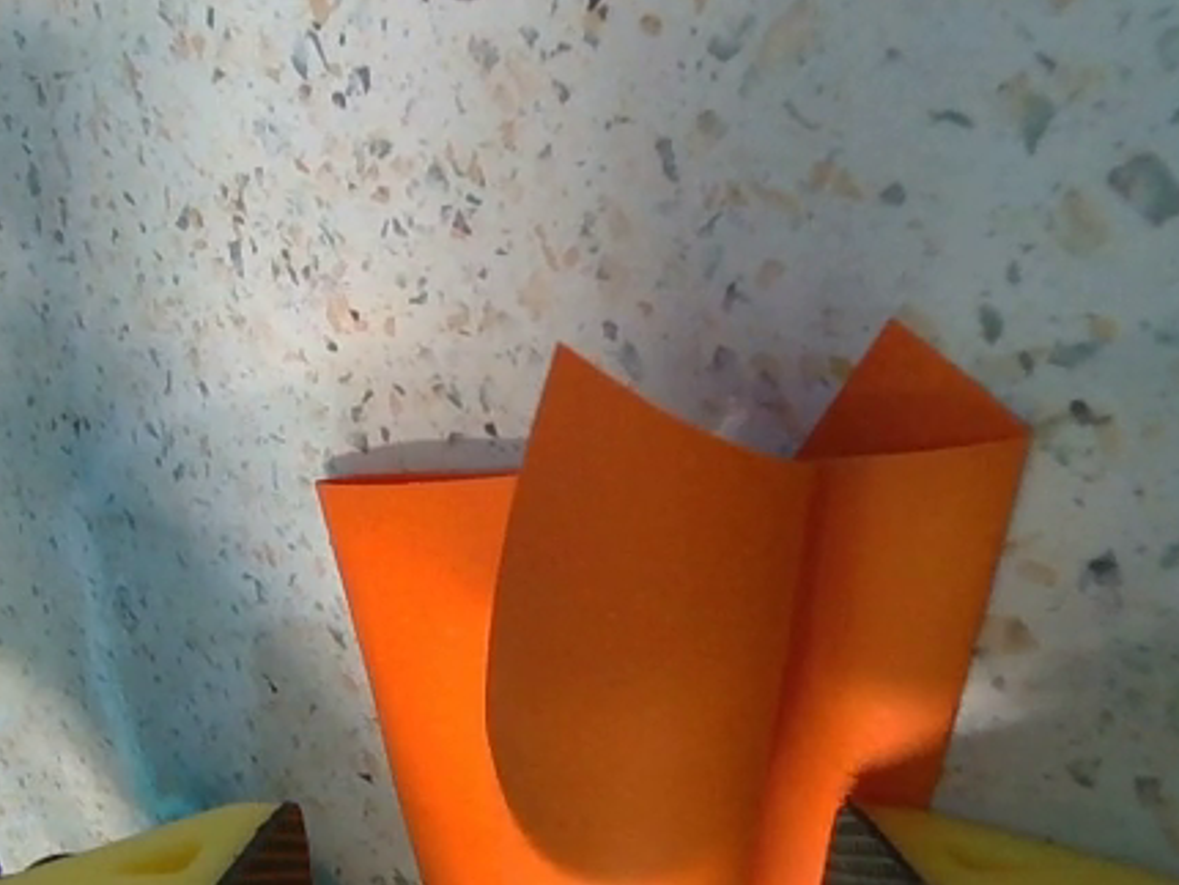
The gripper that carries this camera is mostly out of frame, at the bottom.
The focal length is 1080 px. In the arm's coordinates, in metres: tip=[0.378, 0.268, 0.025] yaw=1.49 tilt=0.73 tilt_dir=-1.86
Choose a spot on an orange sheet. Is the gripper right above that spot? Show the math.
Orange sheet: pixel (730, 631)
Where the gripper would land: (571, 856)
Gap right in the picture ≈ 0.012 m
Gap up in the picture ≈ 0.024 m
Picture right, in the arm's axes = (cos(yaw), sin(yaw)) = (cos(1.49), sin(1.49)) = (0.081, 0.997)
Picture up, in the arm's axes = (-sin(yaw), cos(yaw)) = (-0.997, 0.081)
Move = gap right * picture right + gap up * picture up = 0.012 * (0.081, 0.997) + 0.024 * (-0.997, 0.081) = (-0.023, 0.014) m
New position = tip + move = (0.378, 0.268) + (-0.023, 0.014) = (0.355, 0.282) m
Distance to move = sqrt((-0.023)^2 + 0.014^2) = 0.027 m
Lined up (within 0.02 m)? 0.027 >= 0.02, so no
